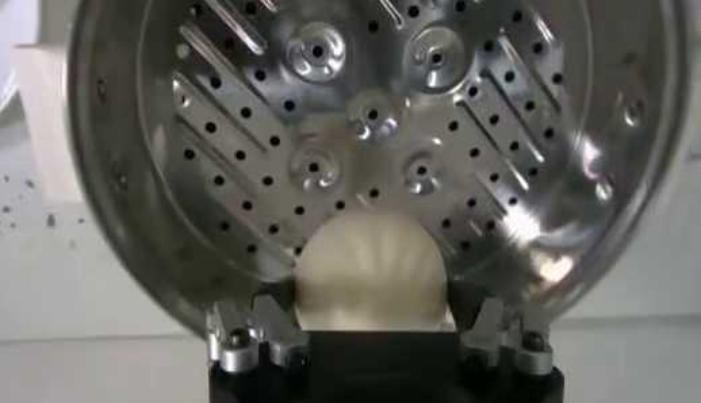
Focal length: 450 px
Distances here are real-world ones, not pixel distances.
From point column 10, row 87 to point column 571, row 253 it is 44 cm.
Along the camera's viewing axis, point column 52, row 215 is 44 cm out.
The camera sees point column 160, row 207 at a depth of 27 cm.
